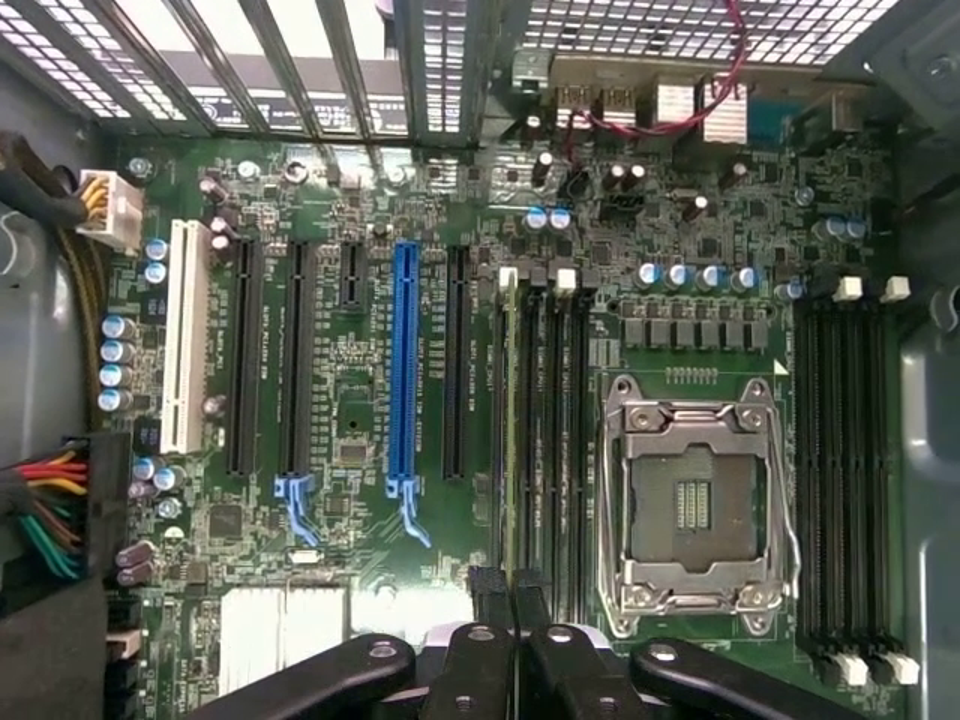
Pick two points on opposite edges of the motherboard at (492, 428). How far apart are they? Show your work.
True span ~ 30.7 cm
Edge pixels: (133, 433), (896, 424)
Apparent span = sqrt((896 - 133)**2 + (433 - 424)**2) = 763 px
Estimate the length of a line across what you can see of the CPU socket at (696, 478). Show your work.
True span ~ 8.3 cm
Edge pixels: (695, 401), (698, 613)
Apparent span = sqrt((698 - 695)**2 + (613 - 401)**2) = 212 px
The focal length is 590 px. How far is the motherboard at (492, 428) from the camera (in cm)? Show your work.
Distance from the camera = focal length * true span / apparent span = 590 * 30.7 / 763 = 23.7 cm
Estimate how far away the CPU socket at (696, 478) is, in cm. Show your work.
Distance from the camera = focal length * true span / apparent span = 590 * 8.3 / 212 = 23.1 cm
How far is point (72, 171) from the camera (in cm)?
21.7
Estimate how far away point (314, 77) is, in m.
0.192
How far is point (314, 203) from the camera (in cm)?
23.5
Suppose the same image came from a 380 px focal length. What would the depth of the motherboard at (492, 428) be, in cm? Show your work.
Distance from the camera = focal length * true span / apparent span = 380 * 30.7 / 763 = 15.3 cm
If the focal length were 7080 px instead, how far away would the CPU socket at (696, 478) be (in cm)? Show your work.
Distance from the camera = focal length * true span / apparent span = 7080 * 8.3 / 212 = 277.2 cm
